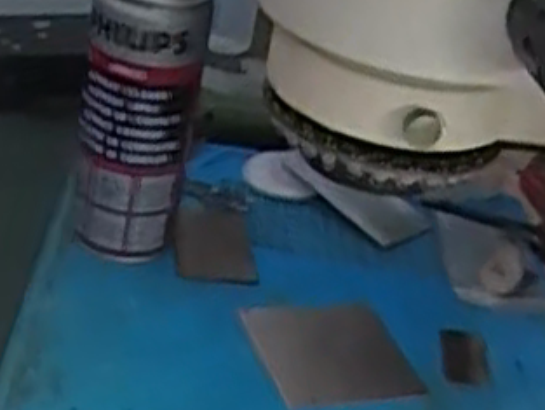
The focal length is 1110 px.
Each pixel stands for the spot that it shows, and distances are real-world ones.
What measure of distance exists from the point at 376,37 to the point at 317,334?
6.83 inches

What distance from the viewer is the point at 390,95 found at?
1.174ft

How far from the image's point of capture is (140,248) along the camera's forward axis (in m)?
0.509

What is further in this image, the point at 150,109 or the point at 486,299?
the point at 486,299

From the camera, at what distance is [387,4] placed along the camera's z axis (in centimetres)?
35.4

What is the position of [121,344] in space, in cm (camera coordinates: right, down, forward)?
(-6.3, 5.8, 45.6)

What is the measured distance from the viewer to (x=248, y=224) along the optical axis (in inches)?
22.38

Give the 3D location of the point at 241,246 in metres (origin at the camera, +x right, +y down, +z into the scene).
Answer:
(-0.015, 0.020, 0.546)

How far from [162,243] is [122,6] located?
118 mm

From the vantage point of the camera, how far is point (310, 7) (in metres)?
0.372

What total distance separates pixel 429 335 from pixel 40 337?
0.580 ft

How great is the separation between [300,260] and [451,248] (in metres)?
0.078

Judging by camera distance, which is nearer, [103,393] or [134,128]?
[103,393]

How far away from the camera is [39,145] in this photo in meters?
0.635

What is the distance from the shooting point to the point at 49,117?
0.625 meters

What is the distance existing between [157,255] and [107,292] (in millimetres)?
43

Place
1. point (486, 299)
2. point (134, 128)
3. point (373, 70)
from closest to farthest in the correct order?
point (373, 70) < point (134, 128) < point (486, 299)

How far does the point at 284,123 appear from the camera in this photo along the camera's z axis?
391mm

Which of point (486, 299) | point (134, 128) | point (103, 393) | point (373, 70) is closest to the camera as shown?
point (373, 70)

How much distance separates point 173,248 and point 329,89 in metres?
0.173

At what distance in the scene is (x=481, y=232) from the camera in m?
0.590

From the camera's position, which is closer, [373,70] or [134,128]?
[373,70]

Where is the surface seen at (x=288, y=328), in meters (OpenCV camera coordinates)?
(0.007, 0.055, 0.496)
